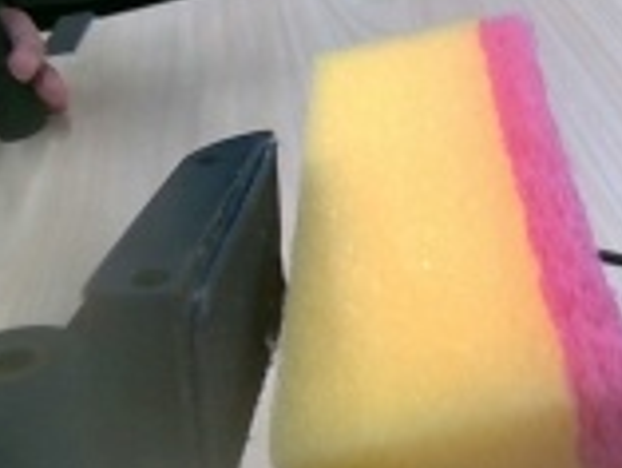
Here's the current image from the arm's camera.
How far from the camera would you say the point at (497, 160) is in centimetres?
8.9 centimeters

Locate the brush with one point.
not found

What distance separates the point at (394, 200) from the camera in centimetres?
8.9 centimeters

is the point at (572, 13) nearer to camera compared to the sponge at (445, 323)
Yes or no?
no

